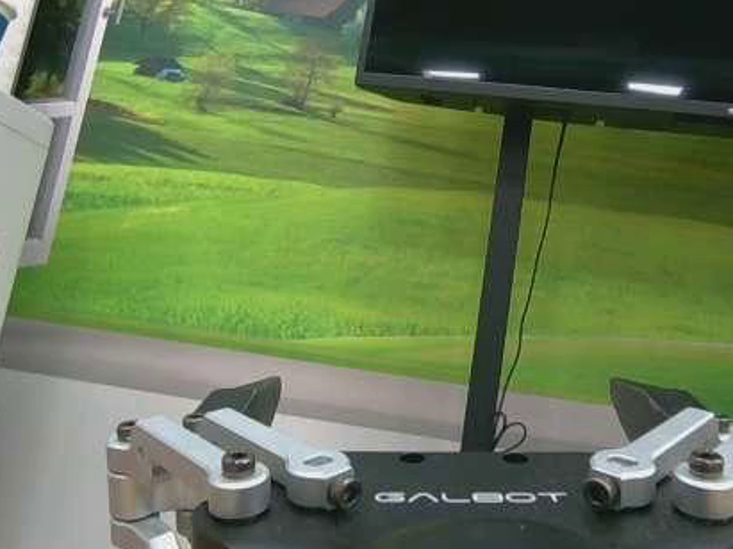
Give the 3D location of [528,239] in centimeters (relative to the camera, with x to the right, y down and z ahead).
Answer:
(25.6, -5.5, 108.8)

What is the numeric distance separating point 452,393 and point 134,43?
82.6 centimetres

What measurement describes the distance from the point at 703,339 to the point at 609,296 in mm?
152

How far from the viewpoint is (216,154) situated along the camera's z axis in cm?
119.7

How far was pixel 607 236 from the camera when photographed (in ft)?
3.510

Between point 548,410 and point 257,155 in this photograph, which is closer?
point 548,410

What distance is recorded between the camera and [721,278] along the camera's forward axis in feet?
3.389

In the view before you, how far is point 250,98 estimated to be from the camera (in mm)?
1201

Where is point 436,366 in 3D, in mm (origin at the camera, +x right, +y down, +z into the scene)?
(108, 141, 1086)

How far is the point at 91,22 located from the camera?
127.4 cm

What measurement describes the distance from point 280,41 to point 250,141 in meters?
0.187

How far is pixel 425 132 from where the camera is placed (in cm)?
114.2

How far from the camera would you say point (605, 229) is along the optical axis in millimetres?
1072

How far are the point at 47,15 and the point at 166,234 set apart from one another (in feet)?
1.613

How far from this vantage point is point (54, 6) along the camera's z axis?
129.1 centimetres

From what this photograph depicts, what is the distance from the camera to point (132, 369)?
116.6cm

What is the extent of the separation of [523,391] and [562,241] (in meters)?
0.240

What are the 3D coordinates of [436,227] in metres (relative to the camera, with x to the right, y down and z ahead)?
(0.112, -0.076, 1.117)

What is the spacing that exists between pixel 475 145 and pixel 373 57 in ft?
0.911

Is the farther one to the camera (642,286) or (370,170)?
(370,170)

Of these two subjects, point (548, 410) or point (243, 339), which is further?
point (243, 339)
